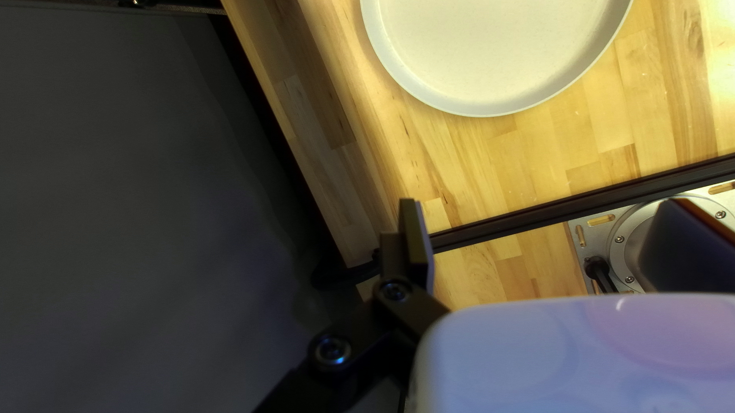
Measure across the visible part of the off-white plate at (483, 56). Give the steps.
Physical span ≈ 21.4 cm
Edges: (379, 58), (598, 58)
Apparent span = 598 − 379 = 219 px
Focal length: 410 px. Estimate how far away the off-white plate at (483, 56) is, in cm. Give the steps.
Distance from the camera = focal length × physical span / apparent span = 410 × 21.4 / 219 = 40.1 cm
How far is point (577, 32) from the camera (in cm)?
39.4
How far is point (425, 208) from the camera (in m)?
0.501
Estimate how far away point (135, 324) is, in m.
0.366
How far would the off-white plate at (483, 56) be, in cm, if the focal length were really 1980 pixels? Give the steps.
Distance from the camera = focal length × physical span / apparent span = 1980 × 21.4 / 219 = 193.5 cm
